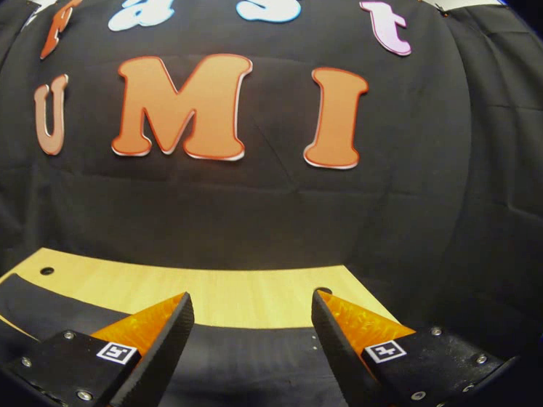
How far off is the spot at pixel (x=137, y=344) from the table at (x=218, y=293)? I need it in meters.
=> around 0.557 m
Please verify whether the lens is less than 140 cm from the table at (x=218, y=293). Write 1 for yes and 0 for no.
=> 1
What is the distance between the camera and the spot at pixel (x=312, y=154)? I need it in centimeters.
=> around 59.8 cm
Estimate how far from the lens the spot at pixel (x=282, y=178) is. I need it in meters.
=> around 0.615 m
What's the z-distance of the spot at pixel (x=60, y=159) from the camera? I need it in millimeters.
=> around 495 mm
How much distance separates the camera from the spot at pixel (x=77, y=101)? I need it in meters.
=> around 0.435 m
